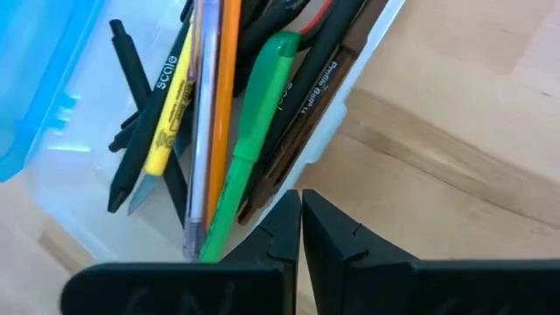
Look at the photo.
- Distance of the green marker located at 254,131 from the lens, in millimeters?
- 113 millimeters.
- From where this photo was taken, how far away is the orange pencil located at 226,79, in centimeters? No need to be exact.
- 11 centimeters.
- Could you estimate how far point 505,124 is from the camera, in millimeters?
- 117 millimeters.
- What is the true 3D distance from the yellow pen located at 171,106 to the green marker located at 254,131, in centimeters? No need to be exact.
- 4 centimeters.
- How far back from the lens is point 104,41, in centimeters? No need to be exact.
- 18 centimeters.
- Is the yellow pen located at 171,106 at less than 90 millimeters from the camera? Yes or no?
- No.
